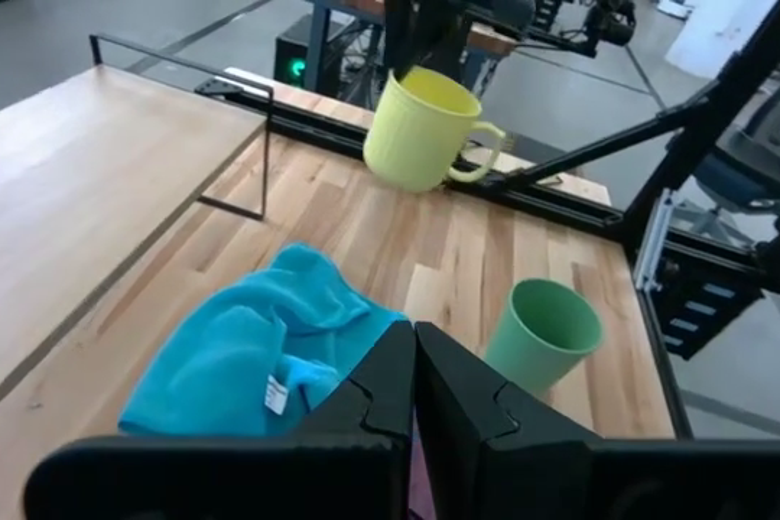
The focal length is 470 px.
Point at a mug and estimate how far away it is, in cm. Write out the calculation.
Location: (539, 348)
Edge pixels: (504, 310), (580, 361)
Apparent span = √((580 − 504)² + (361 − 310)²) = 92 px
Real span ≈ 7.5 cm
Depth = focal length × real span ÷ apparent span = 470 × 7.5 ÷ 92 = 38.3 cm
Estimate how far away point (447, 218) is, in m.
0.70
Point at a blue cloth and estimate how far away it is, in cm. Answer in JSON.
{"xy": [218, 351], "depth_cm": 41.1}
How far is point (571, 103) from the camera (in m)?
3.53
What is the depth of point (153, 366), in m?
0.41
